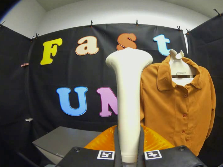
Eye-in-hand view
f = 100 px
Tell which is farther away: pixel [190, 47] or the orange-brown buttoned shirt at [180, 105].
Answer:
pixel [190, 47]
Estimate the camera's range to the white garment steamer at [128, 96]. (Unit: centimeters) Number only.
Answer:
12.7
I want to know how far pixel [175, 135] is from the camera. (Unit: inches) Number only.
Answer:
13.0
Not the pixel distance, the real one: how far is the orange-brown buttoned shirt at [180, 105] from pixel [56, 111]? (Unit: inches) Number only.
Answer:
40.3
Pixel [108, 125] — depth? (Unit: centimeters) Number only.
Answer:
89.1
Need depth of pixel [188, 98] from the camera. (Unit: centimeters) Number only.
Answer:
33.4
